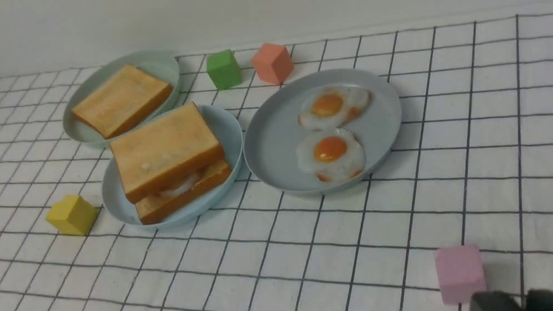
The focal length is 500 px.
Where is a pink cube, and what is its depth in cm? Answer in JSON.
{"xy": [460, 274], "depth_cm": 39.2}
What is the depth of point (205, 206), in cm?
55.7
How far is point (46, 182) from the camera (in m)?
0.691
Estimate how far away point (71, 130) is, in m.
0.715
